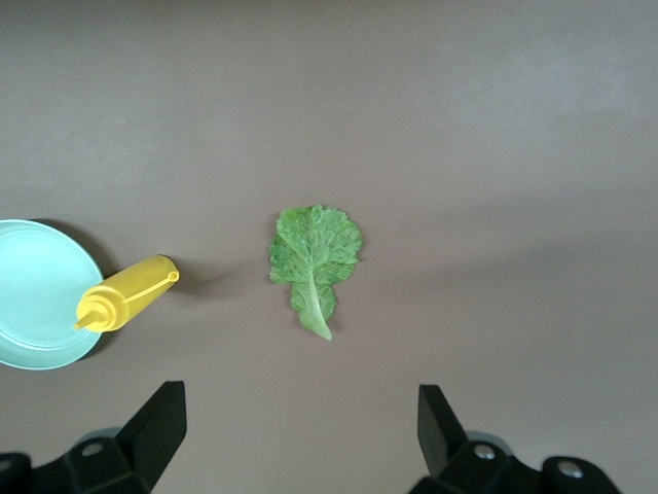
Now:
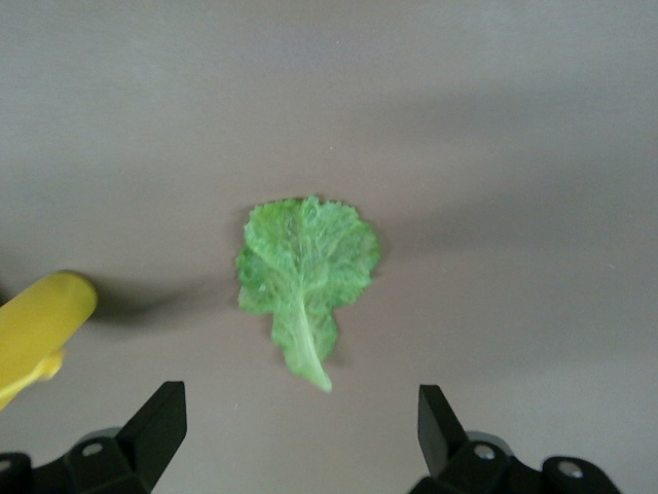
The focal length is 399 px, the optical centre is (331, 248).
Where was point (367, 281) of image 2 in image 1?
[354, 260]
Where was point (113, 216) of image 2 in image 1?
[194, 218]
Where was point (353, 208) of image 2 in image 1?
[344, 212]
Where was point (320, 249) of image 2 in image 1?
[323, 239]
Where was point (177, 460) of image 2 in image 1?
[217, 408]
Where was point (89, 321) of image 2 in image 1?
[170, 291]
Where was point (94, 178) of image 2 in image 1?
[186, 194]
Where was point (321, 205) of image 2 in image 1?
[323, 210]
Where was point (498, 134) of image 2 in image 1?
[432, 166]
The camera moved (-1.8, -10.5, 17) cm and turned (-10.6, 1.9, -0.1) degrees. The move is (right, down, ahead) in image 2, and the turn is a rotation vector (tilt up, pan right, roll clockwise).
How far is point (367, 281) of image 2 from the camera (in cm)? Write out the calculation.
Match in image 1: (354, 260)
Lens distortion: small
Corrected for the turn = (354, 260) rotated by (10.6, -1.9, 0.1) degrees = (341, 186)
Shift in y = 186 − 281 = -95 px
Pixels from centre = 186 − 248 = -62 px
Depth = (focal length × move down − pixels from centre × move ahead) / shift = (399 × (-10.5) − (-62) × 17) / (-95) = (-4189.5 − (-1054)) / (-95) = -3135.5 / (-95) = 33.0 cm
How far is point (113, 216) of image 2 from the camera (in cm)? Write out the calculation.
Match in image 1: (194, 218)
Lens distortion: small
Corrected for the turn = (194, 218) rotated by (10.6, -1.9, 0.1) degrees = (174, 141)
Shift in y = 141 − 216 = -75 px
Pixels from centre = 141 − 248 = -107 px
Depth = (focal length × move down − pixels from centre × move ahead) / shift = (399 × (-10.5) − (-107) × 17) / (-75) = (-4189.5 − (-1819)) / (-75) = -2370.5 / (-75) = 31.6 cm
